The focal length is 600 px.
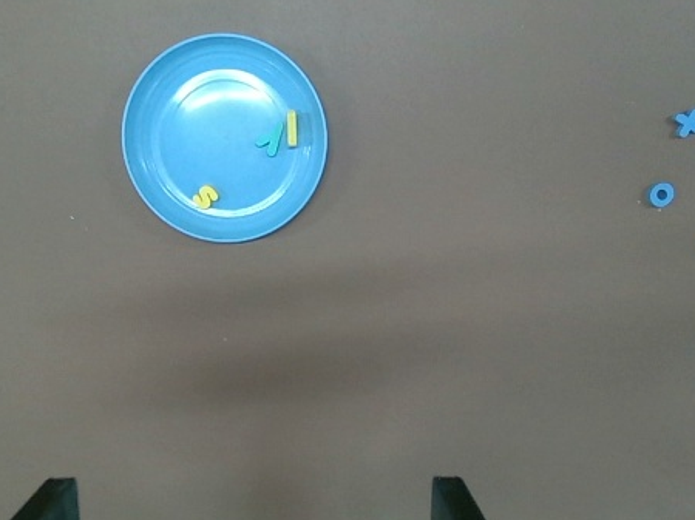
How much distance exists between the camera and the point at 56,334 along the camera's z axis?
2.012 feet

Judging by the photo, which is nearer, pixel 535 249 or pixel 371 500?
pixel 535 249

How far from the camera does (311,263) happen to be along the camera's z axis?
625mm

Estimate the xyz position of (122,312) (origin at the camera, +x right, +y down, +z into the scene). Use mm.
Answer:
(-238, 56, 616)

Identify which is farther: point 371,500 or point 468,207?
point 371,500

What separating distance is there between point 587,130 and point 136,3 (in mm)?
461

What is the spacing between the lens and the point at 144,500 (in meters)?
0.665

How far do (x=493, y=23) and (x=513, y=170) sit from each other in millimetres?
144

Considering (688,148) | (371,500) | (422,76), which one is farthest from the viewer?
(371,500)

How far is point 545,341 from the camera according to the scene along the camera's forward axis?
2.195 feet

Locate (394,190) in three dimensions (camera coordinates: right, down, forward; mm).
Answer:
(47, -71, 617)

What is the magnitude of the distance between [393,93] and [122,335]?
1.235ft

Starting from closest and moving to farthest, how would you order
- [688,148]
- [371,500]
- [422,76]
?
[422,76] < [688,148] < [371,500]

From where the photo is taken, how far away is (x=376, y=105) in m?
0.598

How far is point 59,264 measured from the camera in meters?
0.599

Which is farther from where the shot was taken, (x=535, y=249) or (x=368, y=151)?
(x=535, y=249)

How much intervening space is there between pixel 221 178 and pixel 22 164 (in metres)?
0.202

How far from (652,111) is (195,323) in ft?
1.689

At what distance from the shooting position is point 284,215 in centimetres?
59.1

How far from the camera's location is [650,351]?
0.683m

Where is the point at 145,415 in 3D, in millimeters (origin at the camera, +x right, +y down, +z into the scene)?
(-223, 173, 643)

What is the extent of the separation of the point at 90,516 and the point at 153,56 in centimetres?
51.6

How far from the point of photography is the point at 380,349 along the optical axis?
65.2 centimetres
